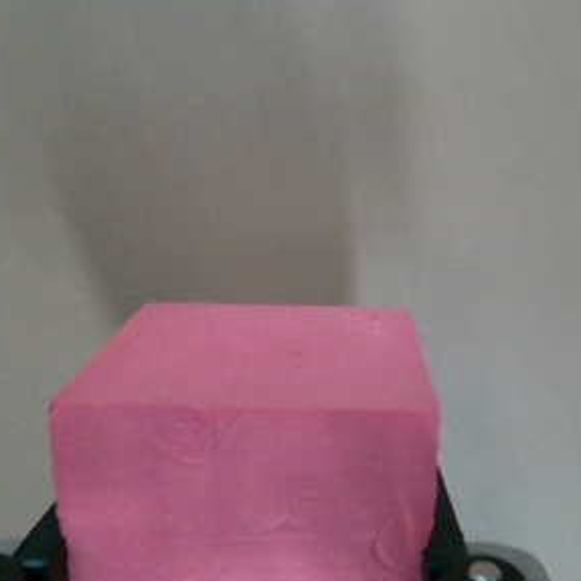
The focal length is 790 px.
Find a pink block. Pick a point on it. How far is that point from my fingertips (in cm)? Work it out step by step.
Where the fingertips would meet: at (258, 528), depth: about 16.4 cm
Pink block: at (245, 450), depth: about 11.9 cm
Ahead = object depth - fingertip depth = 11.9 - 16.4 = -4.5 cm
Right of the fingertips: about 0.1 cm
Down from the fingertips: about -2.9 cm
Straight-line distance = sqrt(ahead^2 + right^2 + down^2) = sqrt((-4.5)^2 + 0.1^2 + (-2.9)^2) = 5.4 cm
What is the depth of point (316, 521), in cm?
12.0
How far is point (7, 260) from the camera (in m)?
0.215
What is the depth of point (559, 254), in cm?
21.7
